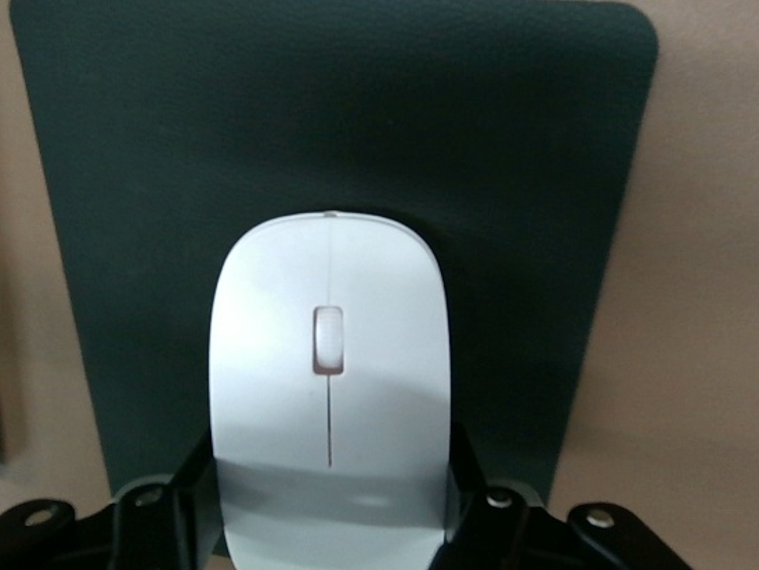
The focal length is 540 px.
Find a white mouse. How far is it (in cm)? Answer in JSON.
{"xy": [331, 334], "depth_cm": 13.0}
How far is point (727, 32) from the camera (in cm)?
11.6
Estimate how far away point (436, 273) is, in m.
0.132
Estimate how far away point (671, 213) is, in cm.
13.3
